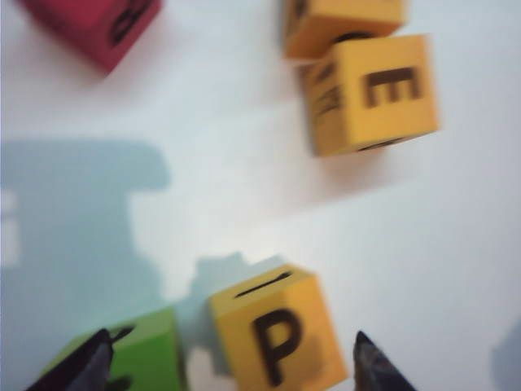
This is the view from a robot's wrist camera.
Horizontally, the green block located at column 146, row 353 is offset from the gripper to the left.
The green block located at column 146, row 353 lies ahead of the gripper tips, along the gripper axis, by 0.038 metres.
